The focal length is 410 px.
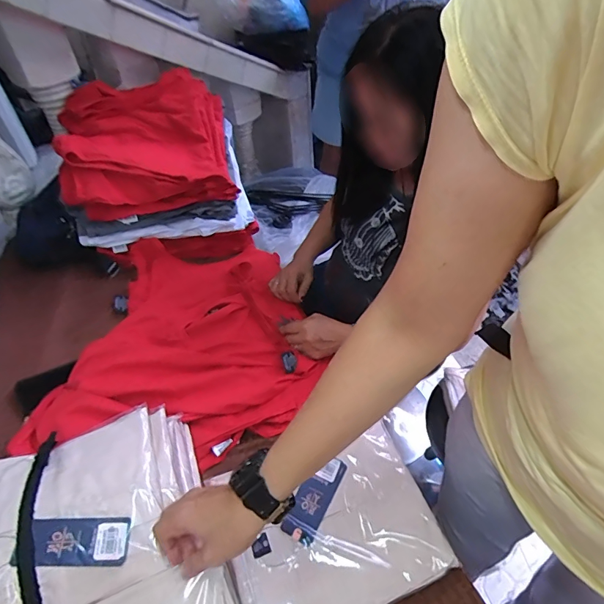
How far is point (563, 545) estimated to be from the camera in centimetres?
40.1

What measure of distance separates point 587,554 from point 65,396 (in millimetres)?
731

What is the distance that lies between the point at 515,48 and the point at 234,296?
2.476ft

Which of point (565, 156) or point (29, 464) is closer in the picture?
point (565, 156)

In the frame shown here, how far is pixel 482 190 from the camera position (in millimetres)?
239

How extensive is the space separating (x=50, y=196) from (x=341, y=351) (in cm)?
91.4

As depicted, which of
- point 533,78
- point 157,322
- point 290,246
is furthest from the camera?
point 290,246

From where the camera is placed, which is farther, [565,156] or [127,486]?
[127,486]

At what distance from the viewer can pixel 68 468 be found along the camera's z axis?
1.672 ft

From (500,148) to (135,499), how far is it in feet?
1.648

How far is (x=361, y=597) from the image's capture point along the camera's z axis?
0.491 metres

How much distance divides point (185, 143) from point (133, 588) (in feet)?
3.315

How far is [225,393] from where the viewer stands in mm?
712

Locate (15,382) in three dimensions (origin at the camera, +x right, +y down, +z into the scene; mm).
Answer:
(-537, 152, 764)

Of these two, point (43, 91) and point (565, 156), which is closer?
point (565, 156)

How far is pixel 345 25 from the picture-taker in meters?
1.445

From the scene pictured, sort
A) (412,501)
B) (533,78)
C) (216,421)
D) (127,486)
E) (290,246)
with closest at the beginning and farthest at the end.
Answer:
(533,78) → (127,486) → (412,501) → (216,421) → (290,246)

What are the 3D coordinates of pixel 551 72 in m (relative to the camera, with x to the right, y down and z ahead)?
(0.112, -0.103, 0.183)

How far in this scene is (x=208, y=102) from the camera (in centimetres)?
119.0

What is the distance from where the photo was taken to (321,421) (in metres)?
0.383

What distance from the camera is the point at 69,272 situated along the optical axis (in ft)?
3.249

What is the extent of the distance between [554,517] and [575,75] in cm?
38.5

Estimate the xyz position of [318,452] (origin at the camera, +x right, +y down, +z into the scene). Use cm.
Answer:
(1.6, 14.2, 38.3)
